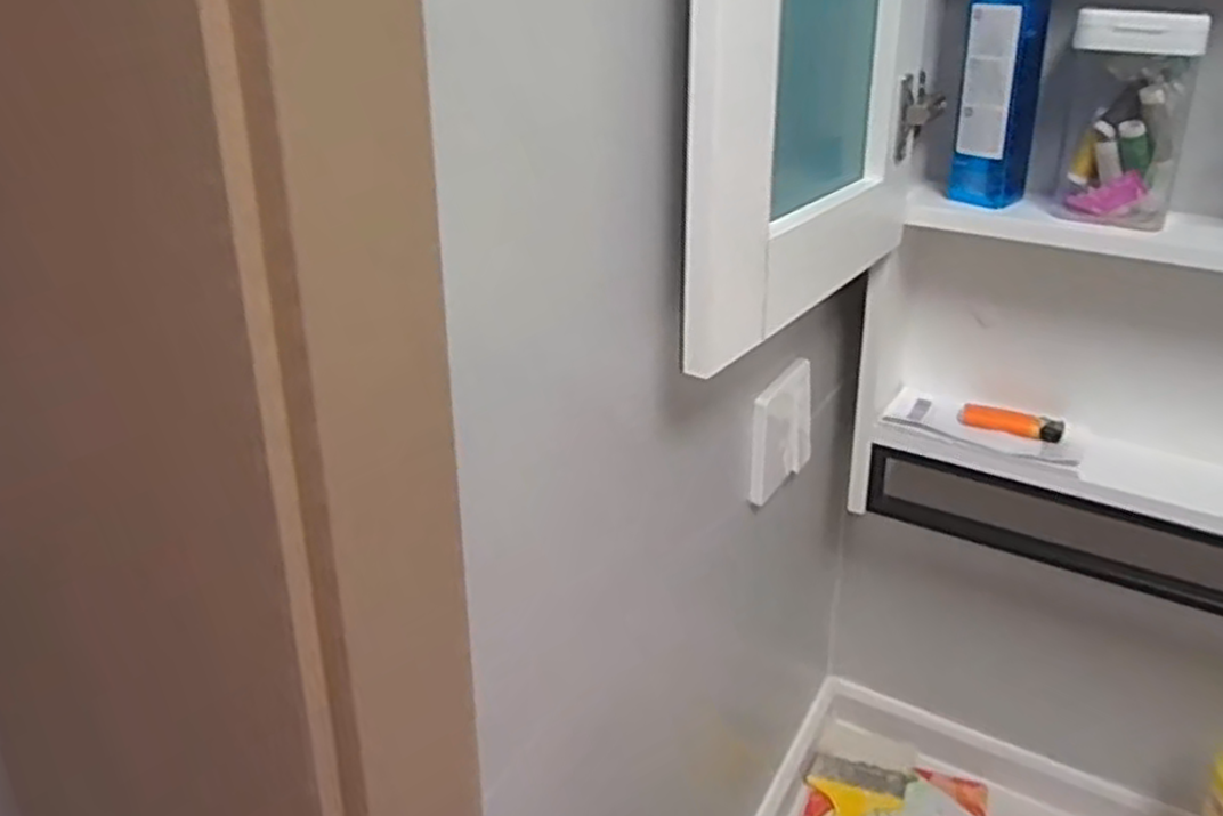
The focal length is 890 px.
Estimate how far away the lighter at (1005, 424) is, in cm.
74.0
